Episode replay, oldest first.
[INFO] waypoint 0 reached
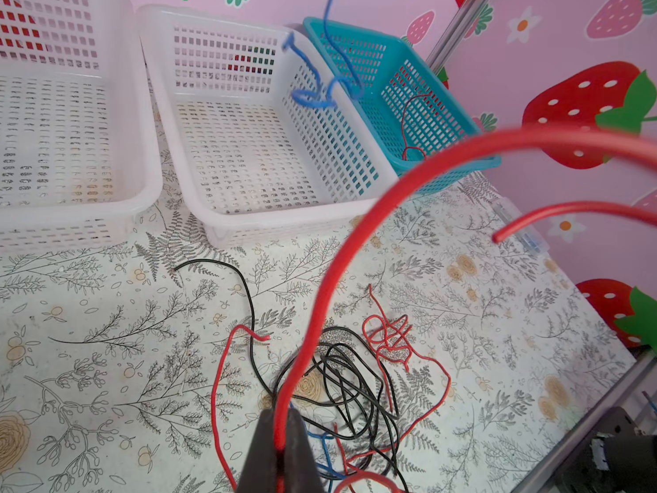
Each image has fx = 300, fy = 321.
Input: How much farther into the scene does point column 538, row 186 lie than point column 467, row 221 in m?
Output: 0.116 metres
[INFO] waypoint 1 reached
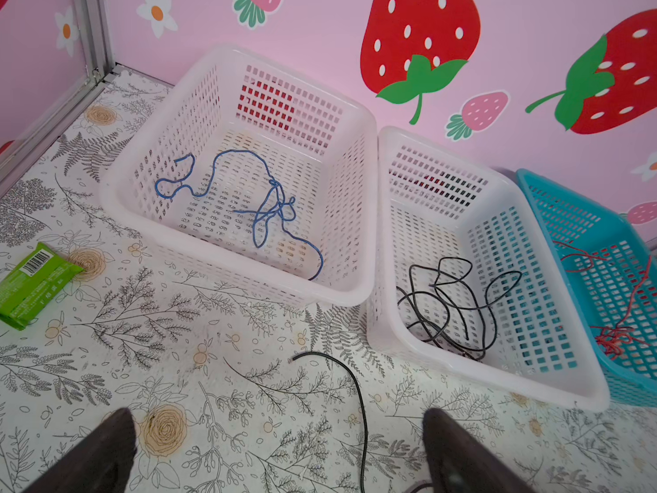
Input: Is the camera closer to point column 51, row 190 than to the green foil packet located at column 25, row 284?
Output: no
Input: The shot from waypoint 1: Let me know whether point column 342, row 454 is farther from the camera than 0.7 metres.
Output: no
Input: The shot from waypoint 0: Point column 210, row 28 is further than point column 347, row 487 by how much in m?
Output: 0.134 metres
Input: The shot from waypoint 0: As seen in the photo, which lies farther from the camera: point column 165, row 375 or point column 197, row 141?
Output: point column 197, row 141
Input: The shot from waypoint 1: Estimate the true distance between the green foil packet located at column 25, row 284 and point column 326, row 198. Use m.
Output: 0.378 metres
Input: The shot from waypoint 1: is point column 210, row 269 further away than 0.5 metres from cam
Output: no
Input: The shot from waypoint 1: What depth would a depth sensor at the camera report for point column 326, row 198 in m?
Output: 0.473 metres
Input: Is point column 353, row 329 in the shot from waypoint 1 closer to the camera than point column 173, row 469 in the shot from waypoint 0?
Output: no
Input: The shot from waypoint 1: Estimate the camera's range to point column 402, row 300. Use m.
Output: 0.443 metres
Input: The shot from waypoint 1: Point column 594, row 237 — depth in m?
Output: 0.678 metres
